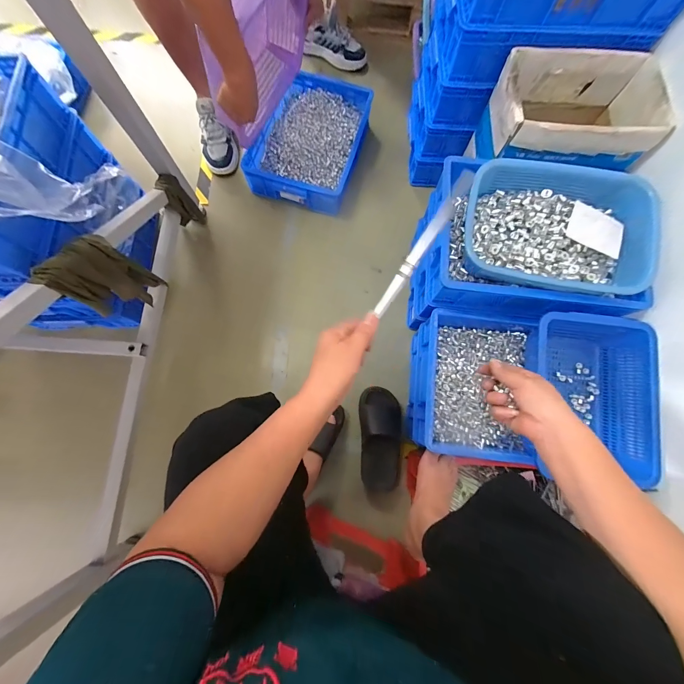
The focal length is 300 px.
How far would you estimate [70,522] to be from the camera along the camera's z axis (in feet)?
3.393

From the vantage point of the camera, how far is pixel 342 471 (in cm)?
76.3

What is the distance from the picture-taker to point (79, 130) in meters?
0.648

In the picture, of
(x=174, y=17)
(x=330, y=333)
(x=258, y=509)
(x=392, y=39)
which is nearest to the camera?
(x=258, y=509)

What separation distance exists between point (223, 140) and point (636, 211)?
1.085 m

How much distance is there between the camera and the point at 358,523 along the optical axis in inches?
29.52

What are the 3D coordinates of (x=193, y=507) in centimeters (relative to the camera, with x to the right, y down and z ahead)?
(-14.2, 15.8, 28.3)

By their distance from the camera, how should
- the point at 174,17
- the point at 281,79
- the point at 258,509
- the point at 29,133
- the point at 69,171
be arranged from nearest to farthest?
the point at 258,509, the point at 29,133, the point at 69,171, the point at 174,17, the point at 281,79

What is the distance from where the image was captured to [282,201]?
3.226ft

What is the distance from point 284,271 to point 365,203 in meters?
0.352

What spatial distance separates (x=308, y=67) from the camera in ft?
3.636

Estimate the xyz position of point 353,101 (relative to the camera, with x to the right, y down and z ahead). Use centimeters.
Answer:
(3.7, -80.2, 98.5)

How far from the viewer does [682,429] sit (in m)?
0.547

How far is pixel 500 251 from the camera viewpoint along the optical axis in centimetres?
59.7

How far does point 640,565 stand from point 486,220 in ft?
1.899

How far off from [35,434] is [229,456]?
114.6cm

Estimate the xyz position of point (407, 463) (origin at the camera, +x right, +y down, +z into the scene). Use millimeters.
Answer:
(174, 322, 781)

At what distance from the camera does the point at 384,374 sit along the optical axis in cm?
93.0

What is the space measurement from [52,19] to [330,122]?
65.4 centimetres

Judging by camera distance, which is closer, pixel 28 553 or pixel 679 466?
pixel 679 466

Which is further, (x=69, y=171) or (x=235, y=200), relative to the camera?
(x=235, y=200)

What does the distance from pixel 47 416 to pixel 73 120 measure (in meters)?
0.922

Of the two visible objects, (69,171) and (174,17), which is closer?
(69,171)
